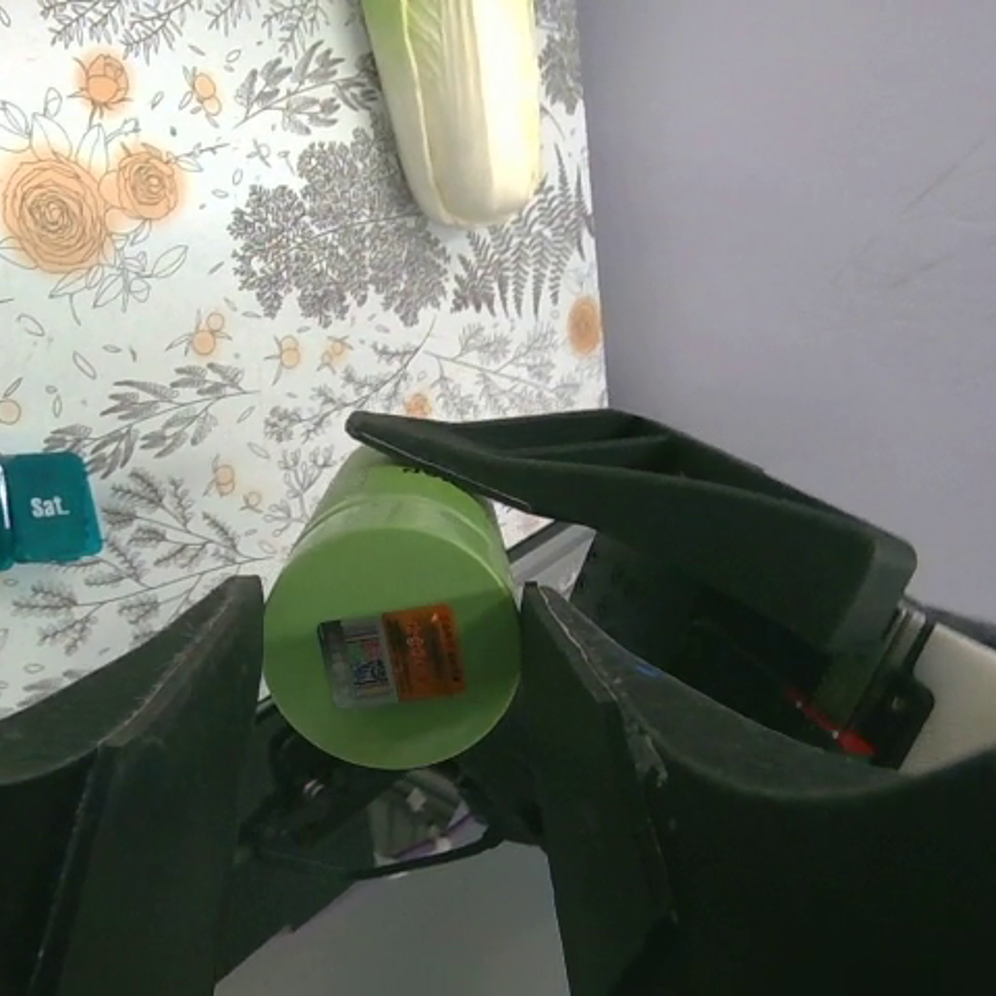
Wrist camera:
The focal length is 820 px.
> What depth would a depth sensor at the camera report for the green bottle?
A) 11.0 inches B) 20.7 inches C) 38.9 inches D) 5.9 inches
D)
